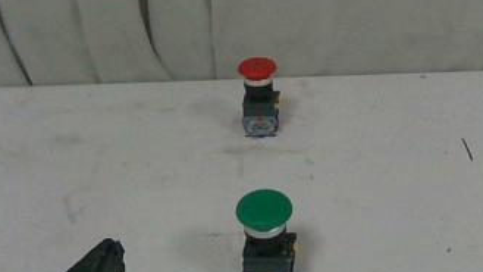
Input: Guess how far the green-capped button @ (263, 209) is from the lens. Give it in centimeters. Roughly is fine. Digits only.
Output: 39
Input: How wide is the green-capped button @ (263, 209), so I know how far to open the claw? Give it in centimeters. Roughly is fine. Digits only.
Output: 4
